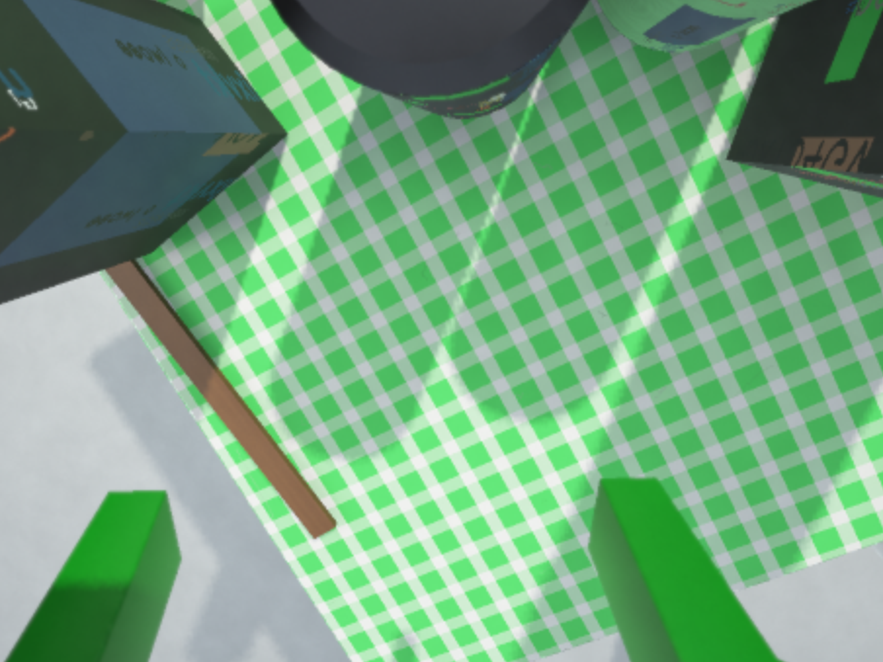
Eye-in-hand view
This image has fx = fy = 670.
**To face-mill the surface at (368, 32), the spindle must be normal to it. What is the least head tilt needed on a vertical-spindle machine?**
0°

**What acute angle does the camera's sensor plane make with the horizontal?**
16°

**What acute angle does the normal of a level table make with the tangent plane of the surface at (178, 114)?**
0°

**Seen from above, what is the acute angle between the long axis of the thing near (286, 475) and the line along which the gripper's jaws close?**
55°

